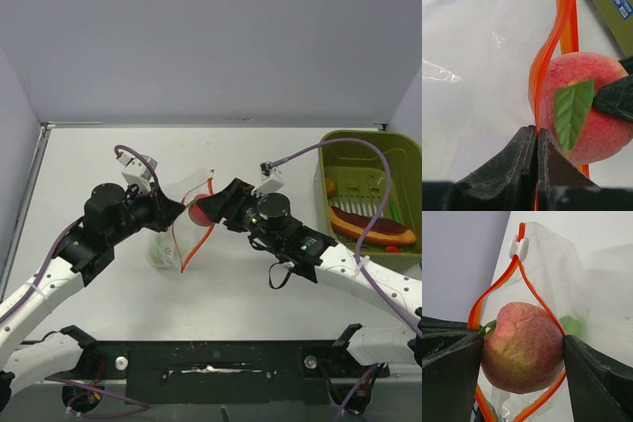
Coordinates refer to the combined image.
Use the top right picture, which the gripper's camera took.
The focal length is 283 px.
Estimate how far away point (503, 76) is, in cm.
40.1
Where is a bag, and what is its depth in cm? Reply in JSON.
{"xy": [430, 78], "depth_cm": 37.7}
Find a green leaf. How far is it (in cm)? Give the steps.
Position in the image: (572, 109)
Opposite edges: (553, 109), (585, 118)
Apparent span = √((585 - 553)² + (118 - 109)²) = 33 px
Actual span ≈ 1.8 cm
Distance from the camera = focal length × actual span / apparent span = 283 × 1.8 / 33 = 15.4 cm
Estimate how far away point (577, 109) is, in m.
0.151
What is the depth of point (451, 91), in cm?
38.3
